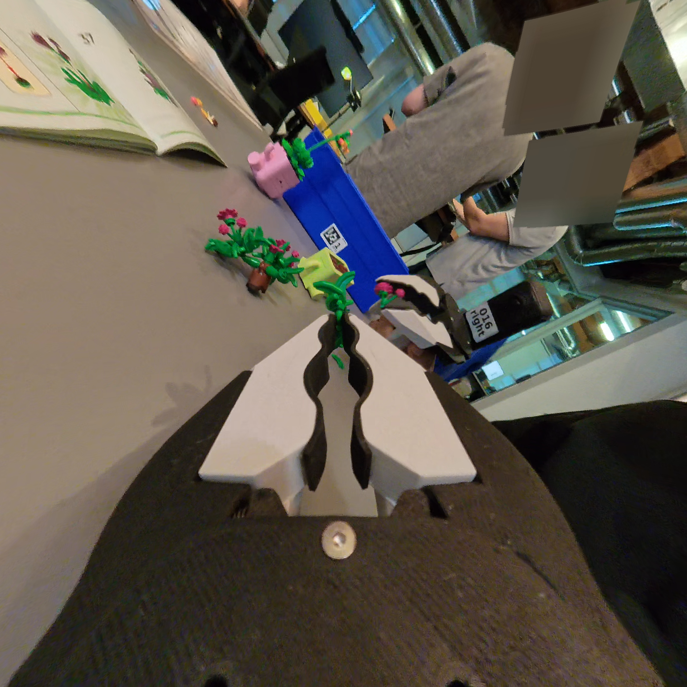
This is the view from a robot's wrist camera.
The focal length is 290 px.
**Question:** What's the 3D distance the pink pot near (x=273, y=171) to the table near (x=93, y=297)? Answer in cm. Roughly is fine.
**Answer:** 32 centimetres

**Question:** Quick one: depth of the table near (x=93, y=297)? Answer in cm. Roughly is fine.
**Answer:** 12 centimetres

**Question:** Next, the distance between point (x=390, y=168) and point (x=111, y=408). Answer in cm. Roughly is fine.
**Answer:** 124 centimetres

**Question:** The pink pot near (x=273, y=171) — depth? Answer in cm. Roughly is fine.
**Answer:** 37 centimetres

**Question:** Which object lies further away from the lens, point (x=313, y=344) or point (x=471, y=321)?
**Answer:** Point (x=471, y=321)

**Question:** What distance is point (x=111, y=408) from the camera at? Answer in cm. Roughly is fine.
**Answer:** 10 centimetres

